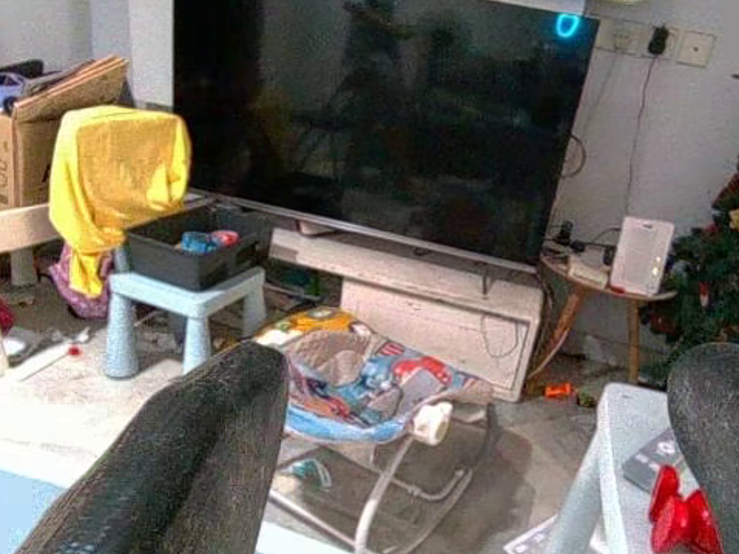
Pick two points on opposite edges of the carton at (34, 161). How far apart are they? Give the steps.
Actual size ≈ 21.9 cm
Edges: (24, 98), (41, 202)
Size in the image = sqrt((41 - 24)^2 + (202 - 98)^2) = 105 px
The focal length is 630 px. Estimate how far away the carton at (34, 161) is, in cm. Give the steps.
Depth = focal length * actual size / size in the image = 630 * 21.9 / 105 = 131.4 cm
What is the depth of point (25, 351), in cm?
148.6
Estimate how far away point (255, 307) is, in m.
1.555
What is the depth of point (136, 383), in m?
1.466
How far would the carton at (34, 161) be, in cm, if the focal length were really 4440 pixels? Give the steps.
Depth = focal length * actual size / size in the image = 4440 * 21.9 / 105 = 926.1 cm
